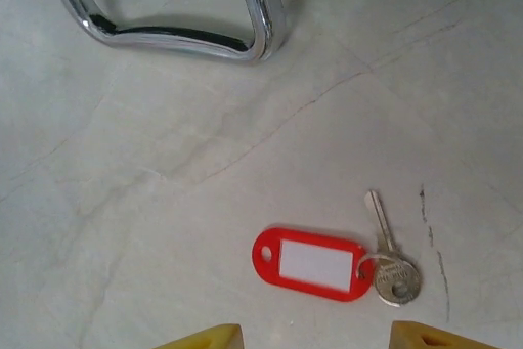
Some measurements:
Operator: From the camera's view, which of the two is not the rightmost: the white label at column 313, row 264 or the metal key at column 393, row 272?
A. the white label
B. the metal key
Robot: A
Operator: Counting sideways only, which of the white label at column 313, row 264 or the metal key at column 393, row 272 sits farther from the right side of the frame?
A. the white label
B. the metal key
Robot: A
